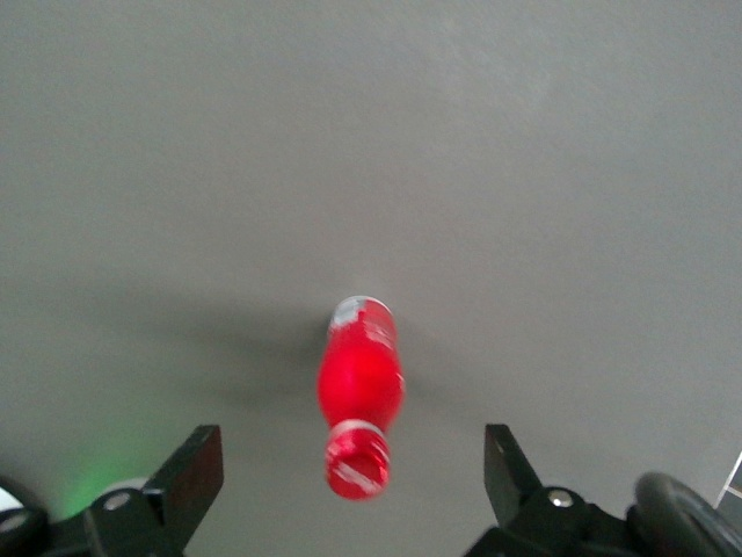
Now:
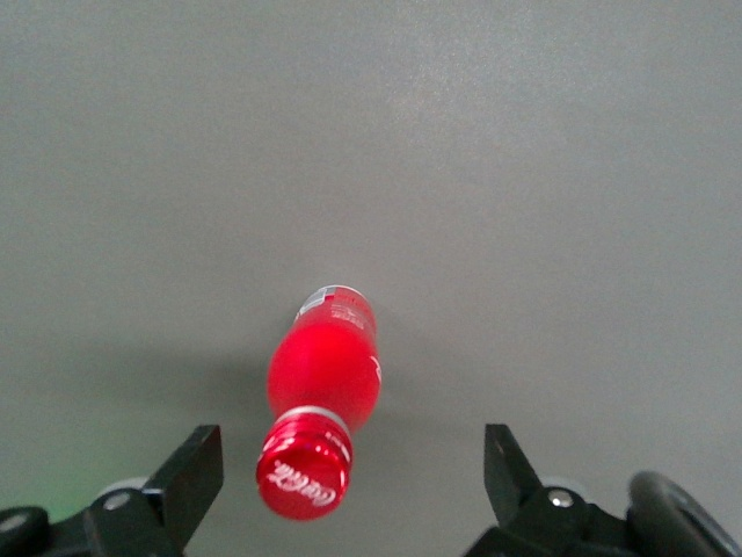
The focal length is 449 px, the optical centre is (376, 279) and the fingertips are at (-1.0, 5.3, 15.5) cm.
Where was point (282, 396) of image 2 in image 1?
[334, 409]
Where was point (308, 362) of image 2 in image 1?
[353, 382]
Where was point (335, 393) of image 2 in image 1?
[374, 409]
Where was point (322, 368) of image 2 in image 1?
[363, 388]
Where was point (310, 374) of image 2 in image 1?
[355, 392]
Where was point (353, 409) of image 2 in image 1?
[384, 416]
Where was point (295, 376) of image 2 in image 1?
[343, 394]
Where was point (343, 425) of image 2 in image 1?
[382, 434]
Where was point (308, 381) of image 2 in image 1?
[354, 399]
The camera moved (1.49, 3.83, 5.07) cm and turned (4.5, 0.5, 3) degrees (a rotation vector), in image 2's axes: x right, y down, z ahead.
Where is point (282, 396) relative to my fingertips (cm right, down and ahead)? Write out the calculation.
Match in image 1: (334, 409)
Lens distortion: small
With the camera's turn undone = (334, 409) rotated by (-4.5, -0.5, -3) degrees = (337, 451)
Shift in x = 337 − 282 = 55 px
Pixels from centre = 337 − 376 = -39 px
Depth = (focal length × move right − pixels from centre × move ahead) / shift = (449 × 1.49 − (-39) × 5.07) / 55 = (669.01 − (-197.73)) / 55 = 866.74 / 55 = 15.8 cm
Right of the camera = (x − centre x) × depth / focal length = (282 − 376) × 15.8 / 449 = -3.3 cm
Down from the camera = (y − centre y) × depth / focal length = (396 − 279) × 15.8 / 449 = 4.1 cm
From the fingertips = (right, down, depth) − fingertips = (-3.3, 4.1, 15.8) − (-1.0, 5.3, 15.5) = (-2.3, -1.2, 0.3) cm
Would the fingertips close on that exact spot? maybe
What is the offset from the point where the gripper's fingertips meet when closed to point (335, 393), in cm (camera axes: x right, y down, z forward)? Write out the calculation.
Match in image 1: (374, 409)
Lens distortion: small
With the camera's turn undone = (374, 409) rotated by (-4.5, -0.5, -3) degrees = (378, 448)
Shift in y = 448 − 393 = 55 px
Pixels from centre = 448 − 279 = 169 px
Depth = (focal length × move down − pixels from centre × move ahead) / shift = (449 × 3.83 − 169 × 5.07) / 55 = (1719.67 − 856.83) / 55 = 862.84 / 55 = 15.7 cm
Right of the camera = (x − centre x) × depth / focal length = (335 − 376) × 15.7 / 449 = -1.4 cm
Down from the camera = (y − centre y) × depth / focal length = (393 − 279) × 15.7 / 449 = 4.0 cm
From the fingertips = (right, down, depth) − fingertips = (-1.4, 4.0, 15.7) − (-1.0, 5.3, 15.5) = (-0.4, -1.3, 0.2) cm
Would the fingertips close on that exact spot? maybe
